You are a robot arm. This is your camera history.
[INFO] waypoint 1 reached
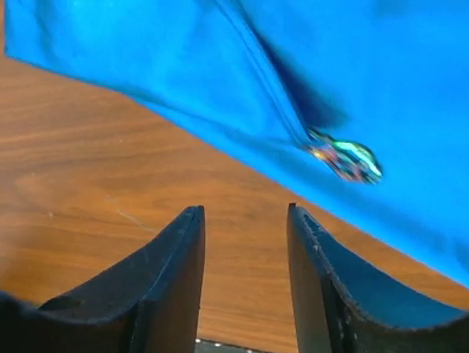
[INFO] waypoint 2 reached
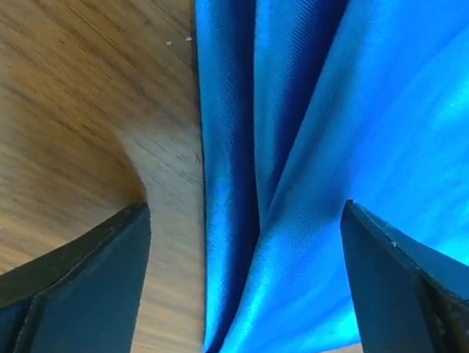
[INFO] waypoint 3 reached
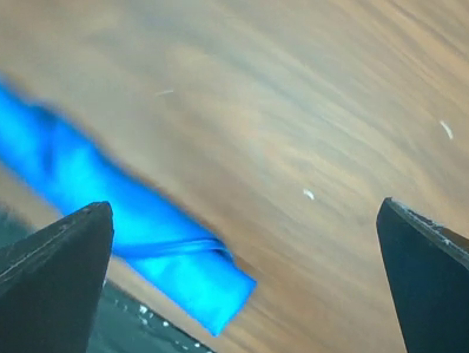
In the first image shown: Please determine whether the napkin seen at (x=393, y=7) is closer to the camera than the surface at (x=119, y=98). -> Yes
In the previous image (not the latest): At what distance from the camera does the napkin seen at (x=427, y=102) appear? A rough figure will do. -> The depth is 147 millimeters.
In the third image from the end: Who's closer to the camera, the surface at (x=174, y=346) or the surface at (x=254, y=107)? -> The surface at (x=174, y=346) is closer to the camera.
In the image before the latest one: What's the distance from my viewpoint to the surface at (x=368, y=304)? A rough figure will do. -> 119 millimeters or so.
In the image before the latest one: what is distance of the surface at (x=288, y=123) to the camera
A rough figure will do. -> It's roughly 126 millimeters from the lens.
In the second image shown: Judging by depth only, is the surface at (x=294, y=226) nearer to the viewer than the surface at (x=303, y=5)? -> No
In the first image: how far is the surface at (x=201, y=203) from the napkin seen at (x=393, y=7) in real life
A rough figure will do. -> approx 187 millimeters
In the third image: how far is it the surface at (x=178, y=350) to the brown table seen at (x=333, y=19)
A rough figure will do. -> Estimated: 317 millimeters.
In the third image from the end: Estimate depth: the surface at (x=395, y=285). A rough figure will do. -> I'd say 83 millimeters.
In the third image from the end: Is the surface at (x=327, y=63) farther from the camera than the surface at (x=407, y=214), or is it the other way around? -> That's the surface at (x=407, y=214).
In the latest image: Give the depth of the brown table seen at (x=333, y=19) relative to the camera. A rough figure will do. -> I'd estimate 391 millimeters.
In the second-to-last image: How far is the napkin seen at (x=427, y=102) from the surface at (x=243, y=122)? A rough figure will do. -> Approximately 63 millimeters.
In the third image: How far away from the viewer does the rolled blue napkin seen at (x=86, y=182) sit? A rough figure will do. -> That's 359 millimeters.
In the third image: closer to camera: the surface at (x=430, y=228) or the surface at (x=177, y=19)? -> I'd say the surface at (x=430, y=228).
